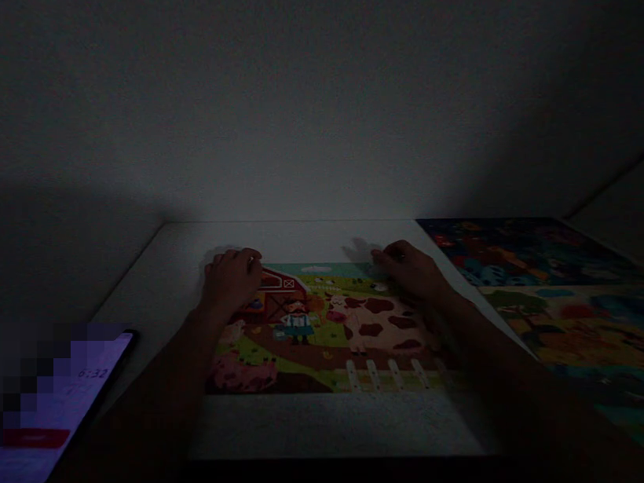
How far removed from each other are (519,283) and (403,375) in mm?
293

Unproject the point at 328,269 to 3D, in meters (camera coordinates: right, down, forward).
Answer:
(0.009, 0.064, 0.427)

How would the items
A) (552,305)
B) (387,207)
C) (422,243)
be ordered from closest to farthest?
(552,305), (422,243), (387,207)

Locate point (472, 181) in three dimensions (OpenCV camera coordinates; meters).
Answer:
(0.334, -0.183, 0.602)

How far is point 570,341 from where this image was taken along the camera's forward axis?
36.2 centimetres

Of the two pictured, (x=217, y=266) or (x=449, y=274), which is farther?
(x=449, y=274)

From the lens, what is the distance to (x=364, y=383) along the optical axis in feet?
0.936

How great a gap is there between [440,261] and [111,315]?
53.9cm

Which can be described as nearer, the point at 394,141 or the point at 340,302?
the point at 340,302

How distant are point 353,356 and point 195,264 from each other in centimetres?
31.3

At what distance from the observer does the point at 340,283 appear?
0.402 meters

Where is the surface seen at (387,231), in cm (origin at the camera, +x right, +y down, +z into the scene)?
(13.8, -2.8, 55.0)

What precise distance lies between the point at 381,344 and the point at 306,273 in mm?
167

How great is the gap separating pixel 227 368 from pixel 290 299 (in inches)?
5.27

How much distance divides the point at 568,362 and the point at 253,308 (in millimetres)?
387

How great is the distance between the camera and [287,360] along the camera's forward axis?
293 millimetres

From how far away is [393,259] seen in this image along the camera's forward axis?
391mm

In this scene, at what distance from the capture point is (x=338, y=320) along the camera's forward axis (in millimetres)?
346

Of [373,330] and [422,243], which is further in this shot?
[422,243]

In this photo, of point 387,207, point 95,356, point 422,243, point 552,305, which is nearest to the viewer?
point 95,356

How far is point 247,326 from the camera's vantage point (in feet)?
1.056

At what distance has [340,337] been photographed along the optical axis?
12.80 inches

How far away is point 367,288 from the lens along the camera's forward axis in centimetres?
40.0
